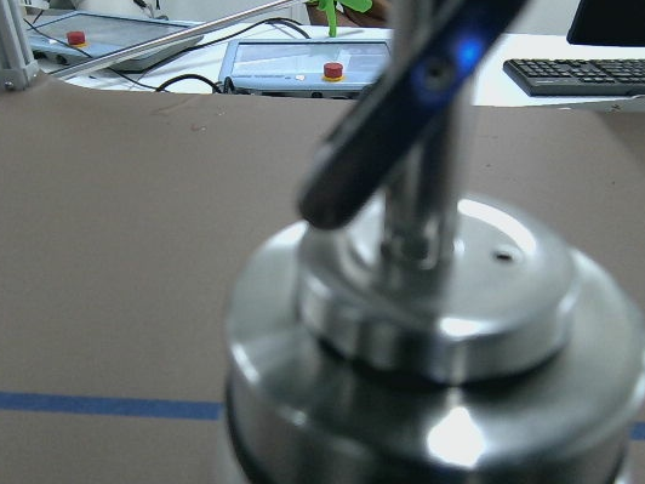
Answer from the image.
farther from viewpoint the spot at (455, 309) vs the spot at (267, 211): the spot at (267, 211)
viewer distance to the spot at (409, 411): 0.114 metres
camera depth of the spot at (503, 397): 0.117 metres
